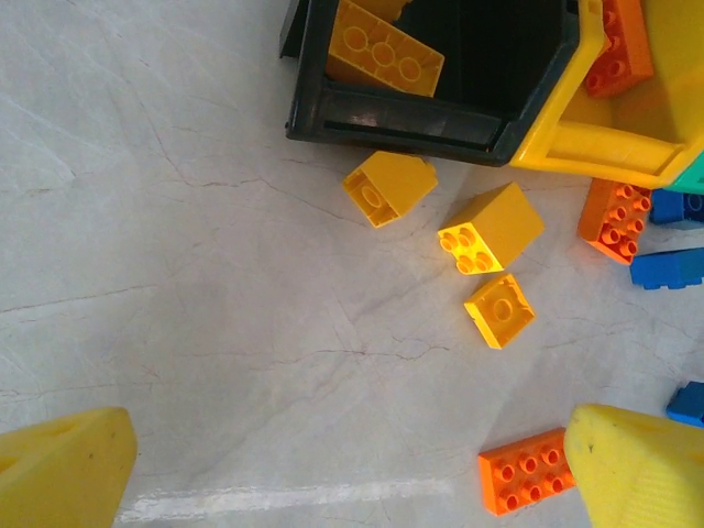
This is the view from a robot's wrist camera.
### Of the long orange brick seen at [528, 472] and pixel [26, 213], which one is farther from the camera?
long orange brick seen at [528, 472]

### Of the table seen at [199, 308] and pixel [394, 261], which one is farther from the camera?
pixel [394, 261]

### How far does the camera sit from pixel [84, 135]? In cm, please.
19.2

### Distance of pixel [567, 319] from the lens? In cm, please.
27.2

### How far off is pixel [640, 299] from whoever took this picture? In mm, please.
295

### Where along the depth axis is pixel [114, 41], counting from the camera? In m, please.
0.199

